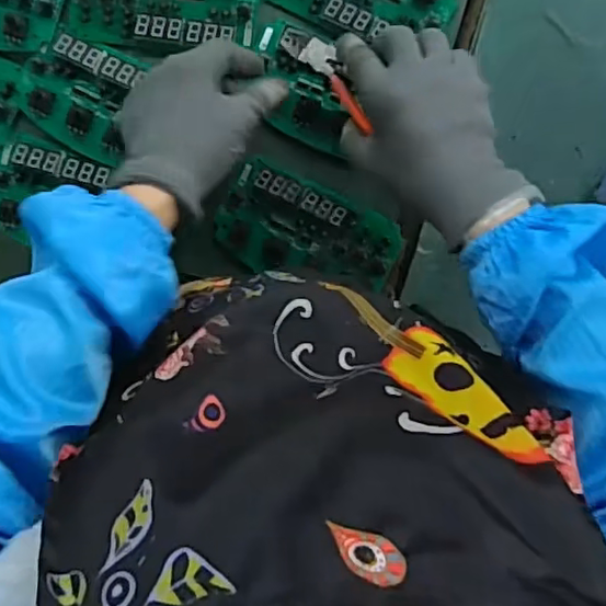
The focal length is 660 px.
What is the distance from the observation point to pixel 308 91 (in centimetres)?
51.3

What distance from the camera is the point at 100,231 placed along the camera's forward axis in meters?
0.36

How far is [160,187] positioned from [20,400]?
0.14 m

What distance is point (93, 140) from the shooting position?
501 millimetres

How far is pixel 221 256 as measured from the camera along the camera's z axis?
0.53 metres

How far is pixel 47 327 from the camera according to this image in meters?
0.34

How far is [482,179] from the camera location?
0.40m

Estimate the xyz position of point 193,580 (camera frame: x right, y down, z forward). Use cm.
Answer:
(-3.4, 8.1, 21.3)

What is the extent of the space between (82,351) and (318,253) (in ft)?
0.75

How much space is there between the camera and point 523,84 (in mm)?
545

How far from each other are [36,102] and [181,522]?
0.39 metres

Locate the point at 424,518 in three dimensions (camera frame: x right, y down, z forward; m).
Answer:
(0.039, 0.068, 0.234)

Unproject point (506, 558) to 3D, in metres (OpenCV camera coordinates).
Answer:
(0.063, 0.078, 0.230)

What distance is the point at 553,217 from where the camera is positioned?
0.39m

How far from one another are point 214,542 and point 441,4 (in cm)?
43.9

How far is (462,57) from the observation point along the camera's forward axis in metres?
0.42
